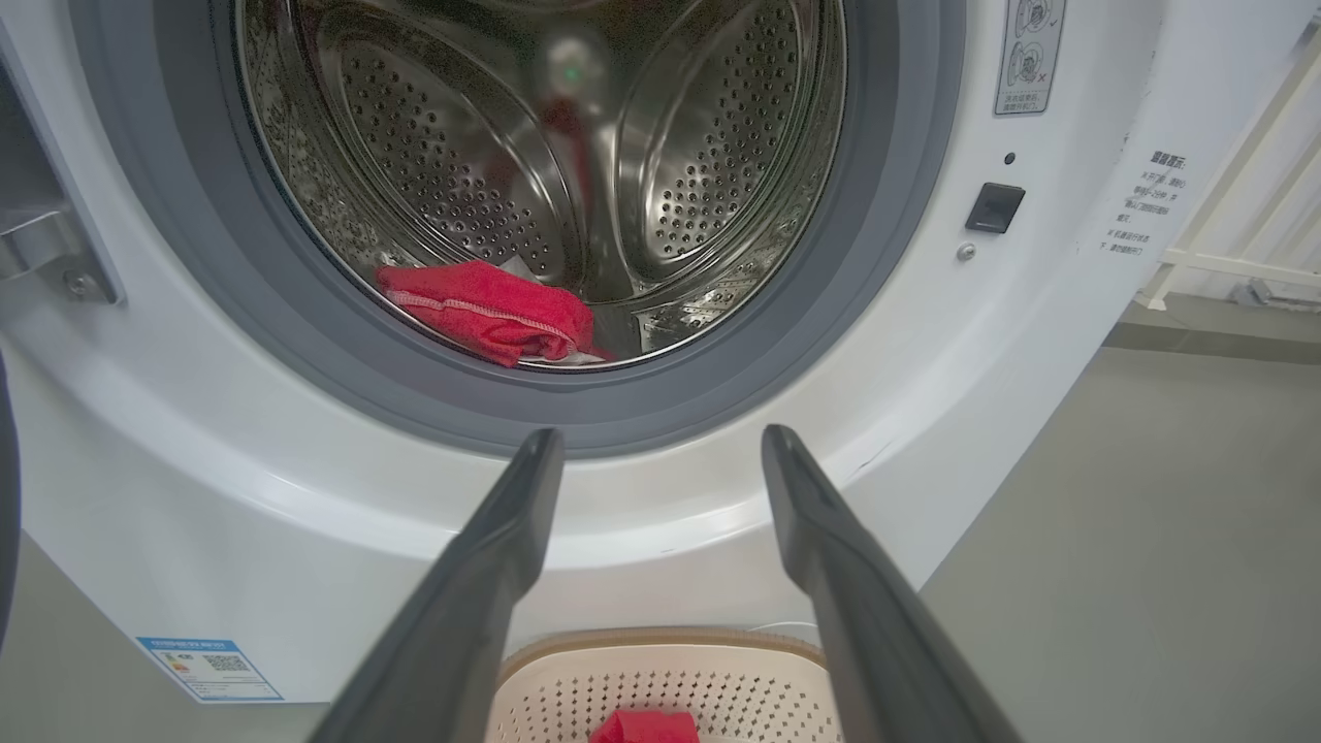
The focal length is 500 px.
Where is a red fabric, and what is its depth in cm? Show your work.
Position in the image: (516, 318)
Endpoints: (471, 350), (499, 269)
Size in pixels = √((499 − 471)² + (350 − 269)²) = 86 px
True size ≈ 5.3 cm
Distance = focal length × true size ÷ size in pixels = 500 × 5.3 ÷ 86 = 30.8 cm
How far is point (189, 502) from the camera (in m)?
0.252
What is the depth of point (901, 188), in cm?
21.6
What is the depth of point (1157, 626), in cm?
60.0
